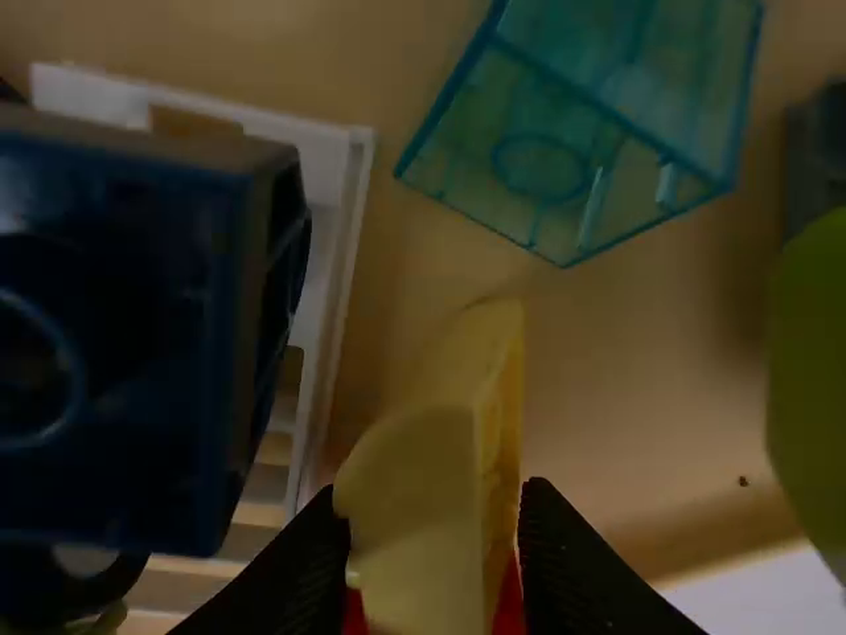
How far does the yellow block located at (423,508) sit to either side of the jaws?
left by 0.002 m

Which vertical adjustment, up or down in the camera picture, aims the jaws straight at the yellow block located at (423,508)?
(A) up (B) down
A

